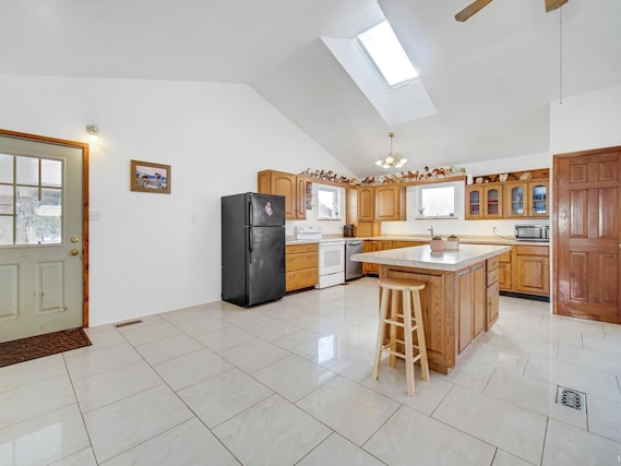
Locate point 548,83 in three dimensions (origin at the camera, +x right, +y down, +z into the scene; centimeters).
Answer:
(287, -181, 367)

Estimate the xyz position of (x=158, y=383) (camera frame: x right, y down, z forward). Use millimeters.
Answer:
(-1130, 1116, 2100)

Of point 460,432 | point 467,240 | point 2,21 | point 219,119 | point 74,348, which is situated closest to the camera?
point 460,432

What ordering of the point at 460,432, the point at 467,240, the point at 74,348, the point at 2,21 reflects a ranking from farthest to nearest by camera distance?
the point at 467,240
the point at 74,348
the point at 2,21
the point at 460,432

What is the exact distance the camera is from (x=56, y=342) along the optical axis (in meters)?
2.77

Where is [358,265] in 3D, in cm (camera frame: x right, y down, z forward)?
(100, 69, 623)

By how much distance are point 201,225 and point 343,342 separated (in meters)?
2.61

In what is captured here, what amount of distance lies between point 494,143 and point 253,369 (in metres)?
5.09

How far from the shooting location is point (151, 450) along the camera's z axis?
147 cm

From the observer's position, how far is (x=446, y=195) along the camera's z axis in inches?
238

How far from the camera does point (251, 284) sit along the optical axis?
3.98 metres

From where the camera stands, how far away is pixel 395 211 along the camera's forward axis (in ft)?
20.9

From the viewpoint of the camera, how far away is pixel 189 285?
4063 millimetres

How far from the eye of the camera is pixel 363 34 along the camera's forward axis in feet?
12.9

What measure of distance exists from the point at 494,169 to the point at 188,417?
5944mm

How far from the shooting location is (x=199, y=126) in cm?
414

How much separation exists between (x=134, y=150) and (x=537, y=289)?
19.6 ft

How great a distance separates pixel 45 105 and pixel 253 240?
2.67 metres

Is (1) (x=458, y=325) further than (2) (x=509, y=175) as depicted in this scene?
No

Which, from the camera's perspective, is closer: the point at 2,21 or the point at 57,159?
the point at 2,21

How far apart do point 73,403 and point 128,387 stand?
31 cm

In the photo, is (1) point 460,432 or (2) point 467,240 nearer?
(1) point 460,432

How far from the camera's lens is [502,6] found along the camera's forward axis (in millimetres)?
2890
